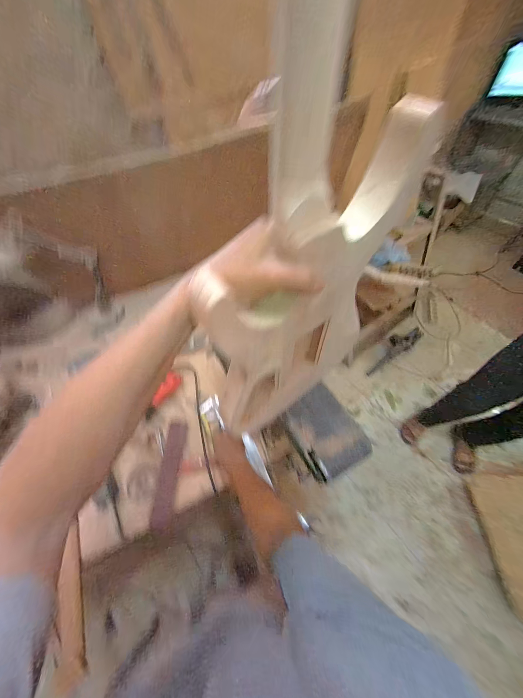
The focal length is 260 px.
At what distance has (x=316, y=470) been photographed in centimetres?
48.5

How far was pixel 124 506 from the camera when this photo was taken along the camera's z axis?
2.234ft

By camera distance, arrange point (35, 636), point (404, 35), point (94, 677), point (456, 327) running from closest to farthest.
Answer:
point (35, 636) → point (94, 677) → point (404, 35) → point (456, 327)

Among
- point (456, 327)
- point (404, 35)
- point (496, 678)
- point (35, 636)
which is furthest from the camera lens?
point (456, 327)

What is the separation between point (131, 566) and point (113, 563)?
0.04 meters

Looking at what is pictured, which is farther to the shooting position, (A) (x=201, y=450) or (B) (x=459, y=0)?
(B) (x=459, y=0)

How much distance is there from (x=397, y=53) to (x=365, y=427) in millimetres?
1830

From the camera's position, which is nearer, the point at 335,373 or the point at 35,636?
the point at 35,636

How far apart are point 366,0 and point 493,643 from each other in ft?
8.29

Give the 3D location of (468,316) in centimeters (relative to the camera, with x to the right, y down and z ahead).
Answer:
(134.0, -20.7, 169.3)

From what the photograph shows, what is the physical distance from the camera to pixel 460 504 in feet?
3.71

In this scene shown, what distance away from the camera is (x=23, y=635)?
0.533 feet

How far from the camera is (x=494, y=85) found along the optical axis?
177.4cm

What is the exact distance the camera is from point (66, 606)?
56.0 cm

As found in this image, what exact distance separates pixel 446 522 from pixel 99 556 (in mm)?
1332

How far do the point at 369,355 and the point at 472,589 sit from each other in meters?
1.09

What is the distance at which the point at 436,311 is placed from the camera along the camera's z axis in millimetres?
1743

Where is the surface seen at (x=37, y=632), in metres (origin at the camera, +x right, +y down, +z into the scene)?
(-0.146, 0.184, 0.170)

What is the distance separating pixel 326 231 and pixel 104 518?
2.694ft

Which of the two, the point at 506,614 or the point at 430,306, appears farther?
the point at 430,306

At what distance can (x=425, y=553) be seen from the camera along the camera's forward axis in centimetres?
115.0

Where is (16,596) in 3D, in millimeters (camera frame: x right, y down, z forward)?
(-157, 158, 167)

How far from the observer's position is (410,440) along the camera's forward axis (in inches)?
55.55
